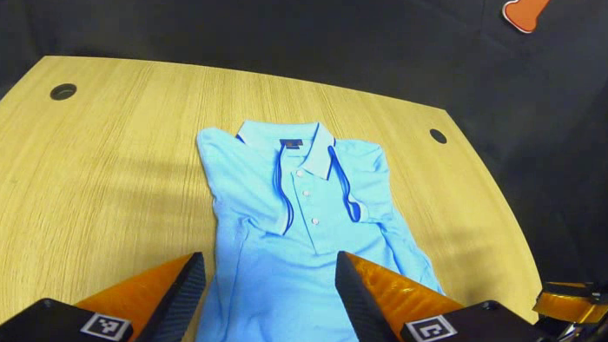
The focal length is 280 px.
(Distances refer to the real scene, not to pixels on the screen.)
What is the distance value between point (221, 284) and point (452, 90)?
0.735 metres

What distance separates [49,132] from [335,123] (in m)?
0.537

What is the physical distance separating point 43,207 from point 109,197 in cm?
10.1

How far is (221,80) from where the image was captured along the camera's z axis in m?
0.530

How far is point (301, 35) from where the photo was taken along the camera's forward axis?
486mm

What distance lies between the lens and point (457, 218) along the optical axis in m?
0.479

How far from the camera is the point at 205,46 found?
47.6 cm

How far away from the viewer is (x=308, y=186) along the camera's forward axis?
16.31 inches

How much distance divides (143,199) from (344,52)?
19.60 inches

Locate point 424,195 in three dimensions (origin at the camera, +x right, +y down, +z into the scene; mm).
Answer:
(228, 57, 491)

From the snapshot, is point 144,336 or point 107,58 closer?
point 144,336

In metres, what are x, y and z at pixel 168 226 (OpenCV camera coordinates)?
(-0.162, 0.081, 0.303)

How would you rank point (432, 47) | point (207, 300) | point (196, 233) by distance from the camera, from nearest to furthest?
point (207, 300) < point (196, 233) < point (432, 47)

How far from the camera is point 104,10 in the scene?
336mm

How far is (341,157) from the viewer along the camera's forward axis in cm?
46.9

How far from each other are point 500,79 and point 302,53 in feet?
1.741

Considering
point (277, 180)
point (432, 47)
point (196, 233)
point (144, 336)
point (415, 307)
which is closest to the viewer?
point (144, 336)

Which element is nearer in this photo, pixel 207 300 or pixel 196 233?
pixel 207 300

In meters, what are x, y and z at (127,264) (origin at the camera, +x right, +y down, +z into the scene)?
(-0.194, 0.127, 0.253)

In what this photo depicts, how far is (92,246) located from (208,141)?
230mm

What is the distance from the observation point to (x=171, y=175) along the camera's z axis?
35.0 centimetres

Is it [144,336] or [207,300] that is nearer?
[144,336]

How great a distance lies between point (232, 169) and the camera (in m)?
0.374
